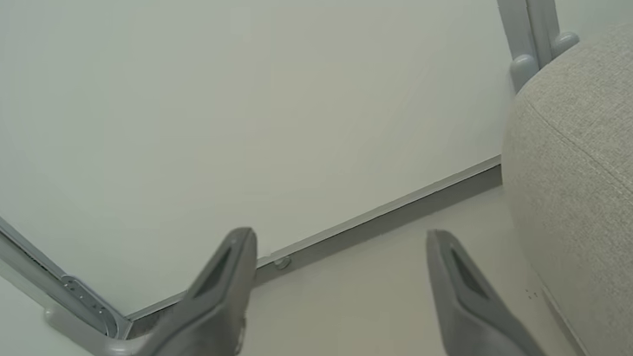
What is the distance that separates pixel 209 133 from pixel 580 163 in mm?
568

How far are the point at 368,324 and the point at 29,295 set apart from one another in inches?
24.05

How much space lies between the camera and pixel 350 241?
90.1 centimetres

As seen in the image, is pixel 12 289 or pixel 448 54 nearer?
pixel 448 54

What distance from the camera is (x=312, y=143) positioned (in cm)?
74.6

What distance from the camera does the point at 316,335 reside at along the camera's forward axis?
73.6 cm

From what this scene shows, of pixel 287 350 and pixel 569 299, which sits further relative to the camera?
pixel 287 350

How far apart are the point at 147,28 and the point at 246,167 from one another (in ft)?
0.88

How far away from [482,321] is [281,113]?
25.92 inches

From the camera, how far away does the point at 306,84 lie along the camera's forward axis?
69.3cm

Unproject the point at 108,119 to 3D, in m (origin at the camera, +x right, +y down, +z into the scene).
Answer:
(-0.344, -0.096, 0.716)

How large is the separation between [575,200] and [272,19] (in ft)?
1.60

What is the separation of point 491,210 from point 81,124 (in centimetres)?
72.8

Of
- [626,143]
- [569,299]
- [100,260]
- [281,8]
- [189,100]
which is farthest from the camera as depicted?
[100,260]

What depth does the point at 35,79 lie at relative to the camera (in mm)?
676

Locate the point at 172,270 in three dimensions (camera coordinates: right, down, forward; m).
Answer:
(-0.303, 0.196, 0.889)

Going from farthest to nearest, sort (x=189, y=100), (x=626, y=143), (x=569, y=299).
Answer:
(x=189, y=100), (x=569, y=299), (x=626, y=143)

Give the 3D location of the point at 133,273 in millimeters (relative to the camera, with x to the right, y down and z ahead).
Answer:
(-387, 203, 892)

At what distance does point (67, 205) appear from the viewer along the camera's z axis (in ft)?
2.63

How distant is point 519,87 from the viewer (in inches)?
26.96

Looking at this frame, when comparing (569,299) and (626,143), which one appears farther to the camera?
(569,299)

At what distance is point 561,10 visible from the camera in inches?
25.15

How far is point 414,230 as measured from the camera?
82.0 centimetres
